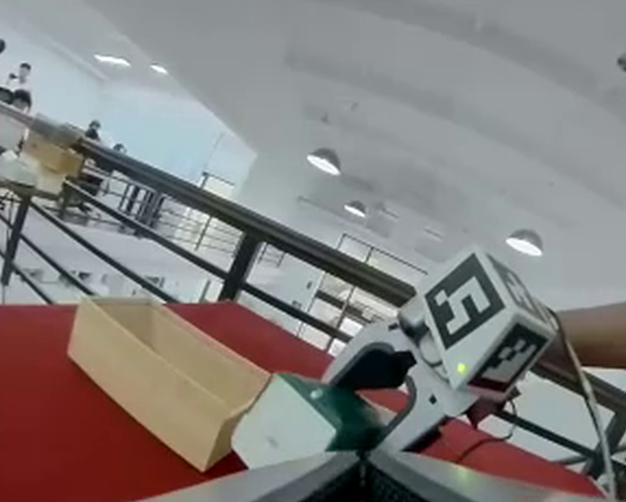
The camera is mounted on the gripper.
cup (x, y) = can't see any cup
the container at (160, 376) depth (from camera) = 0.30 m
